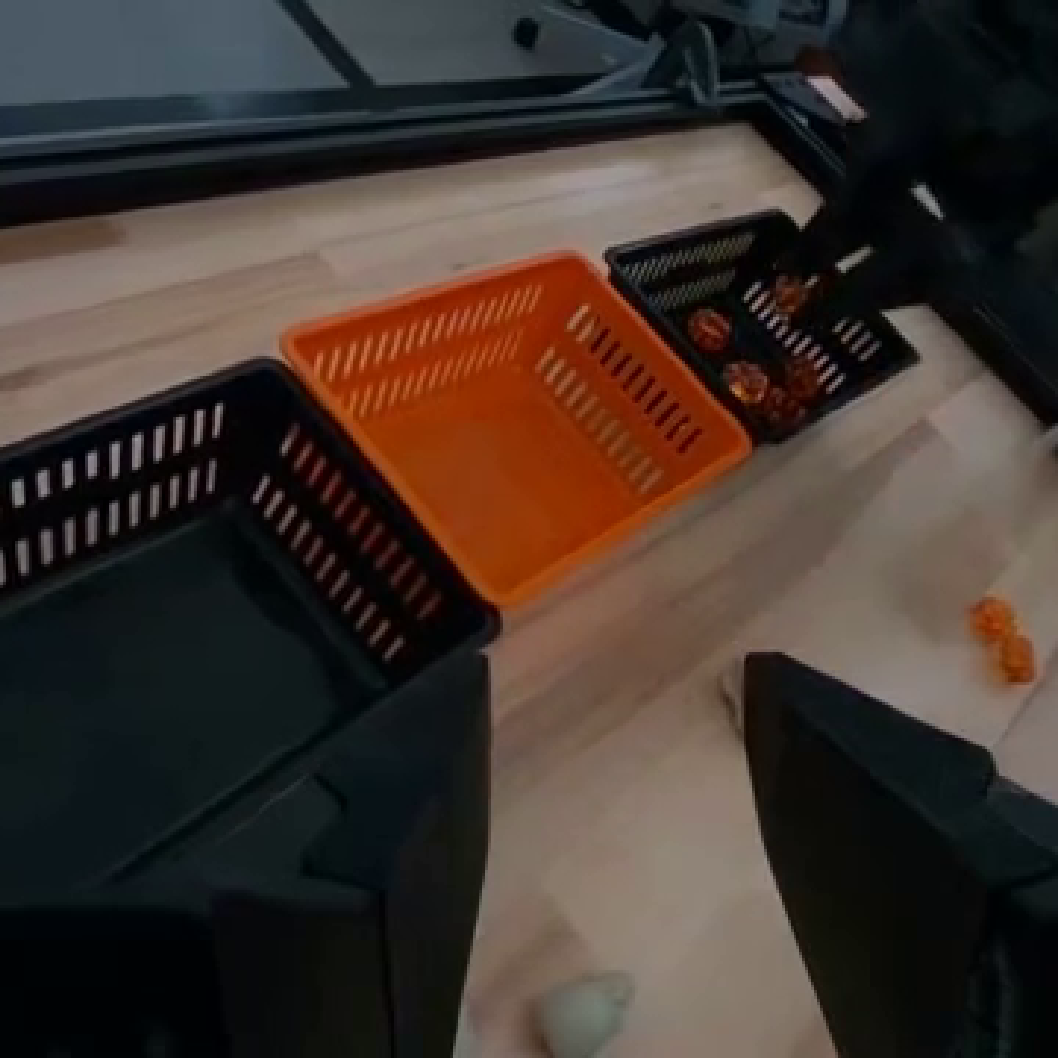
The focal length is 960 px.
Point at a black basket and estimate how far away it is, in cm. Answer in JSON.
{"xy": [48, 645], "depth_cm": 27.0}
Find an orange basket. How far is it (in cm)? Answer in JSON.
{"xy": [536, 424], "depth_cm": 41.0}
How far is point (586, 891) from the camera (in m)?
0.304
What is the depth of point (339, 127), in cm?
44.2
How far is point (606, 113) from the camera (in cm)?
57.2
